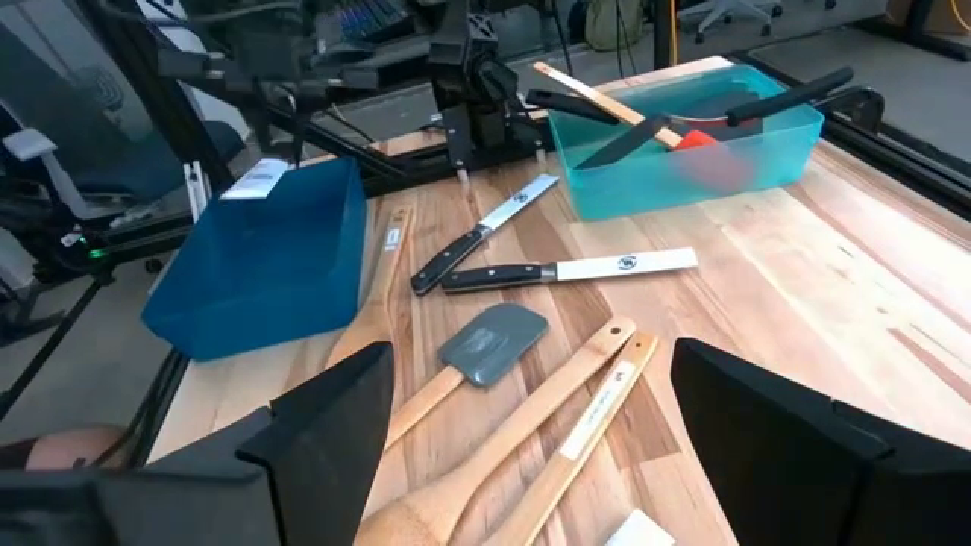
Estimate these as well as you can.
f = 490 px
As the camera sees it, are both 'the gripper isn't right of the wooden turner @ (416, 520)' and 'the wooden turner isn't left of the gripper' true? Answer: No
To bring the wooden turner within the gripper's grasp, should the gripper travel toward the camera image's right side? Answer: No
